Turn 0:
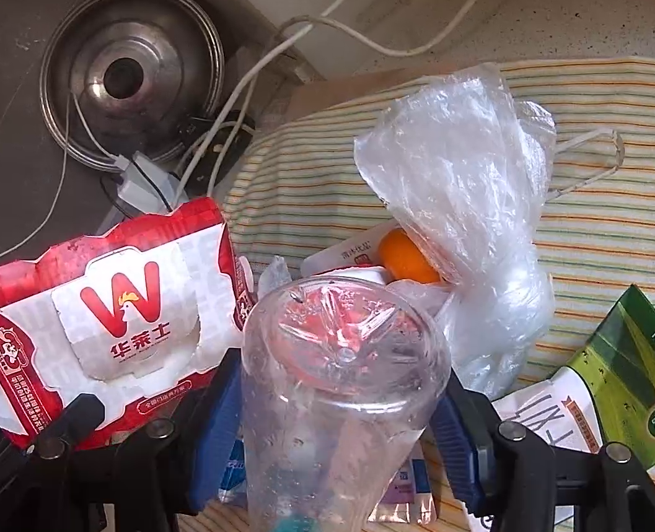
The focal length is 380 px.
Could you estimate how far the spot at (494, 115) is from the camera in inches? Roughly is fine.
Its depth is about 6 inches.
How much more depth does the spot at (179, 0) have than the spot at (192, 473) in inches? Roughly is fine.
Approximately 15 inches.
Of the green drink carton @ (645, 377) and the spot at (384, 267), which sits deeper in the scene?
Farther: the spot at (384, 267)
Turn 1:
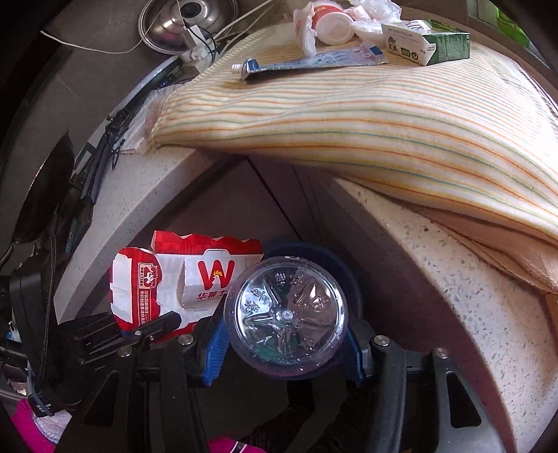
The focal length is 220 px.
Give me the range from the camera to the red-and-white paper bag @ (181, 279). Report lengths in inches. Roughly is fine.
The red-and-white paper bag @ (181, 279) sits about 7 inches away.
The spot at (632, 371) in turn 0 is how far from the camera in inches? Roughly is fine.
The spot at (632, 371) in turn 0 sits about 4 inches away.
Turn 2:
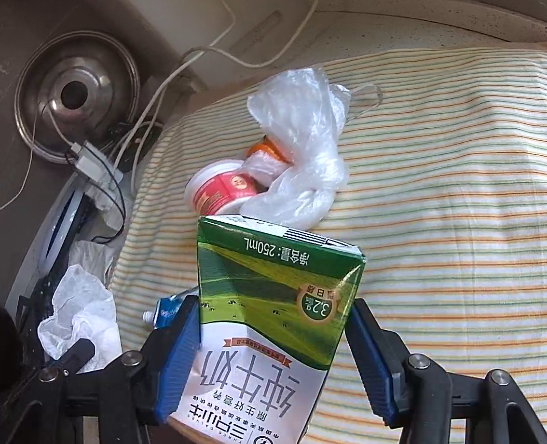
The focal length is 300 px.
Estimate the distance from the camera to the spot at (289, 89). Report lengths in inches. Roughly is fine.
It's about 10 inches away.
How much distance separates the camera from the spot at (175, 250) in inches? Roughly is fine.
Roughly 13 inches.
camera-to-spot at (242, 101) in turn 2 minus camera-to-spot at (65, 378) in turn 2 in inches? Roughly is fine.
Close to 13 inches.
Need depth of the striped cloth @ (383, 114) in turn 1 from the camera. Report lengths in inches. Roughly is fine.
The camera is 4 inches from the striped cloth @ (383, 114) in turn 1.
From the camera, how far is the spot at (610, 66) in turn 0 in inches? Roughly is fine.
Around 7 inches.
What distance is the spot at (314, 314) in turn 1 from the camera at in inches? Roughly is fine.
Approximately 4 inches.
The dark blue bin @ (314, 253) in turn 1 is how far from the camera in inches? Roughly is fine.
Looks like 15 inches.
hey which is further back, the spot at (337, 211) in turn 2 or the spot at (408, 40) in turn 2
The spot at (408, 40) in turn 2 is deeper.
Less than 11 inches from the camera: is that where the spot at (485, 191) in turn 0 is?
yes
